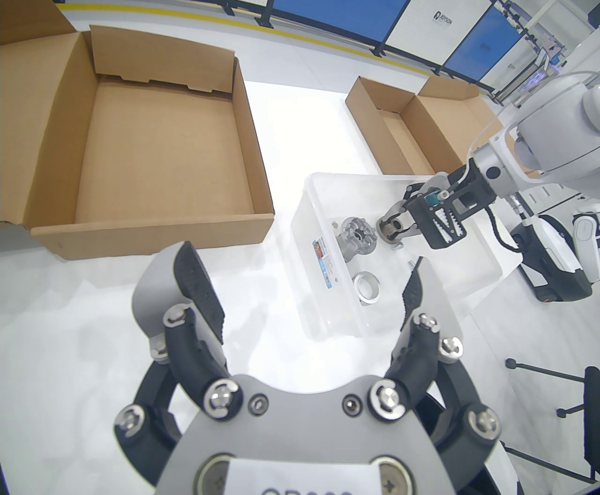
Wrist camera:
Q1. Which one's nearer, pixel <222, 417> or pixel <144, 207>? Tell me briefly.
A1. pixel <222, 417>

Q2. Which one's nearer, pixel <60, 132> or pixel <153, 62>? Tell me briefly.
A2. pixel <60, 132>

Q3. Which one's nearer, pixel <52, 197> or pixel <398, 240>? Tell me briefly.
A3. pixel <52, 197>

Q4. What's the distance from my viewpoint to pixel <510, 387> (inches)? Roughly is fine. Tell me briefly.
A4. Looks like 42 in.

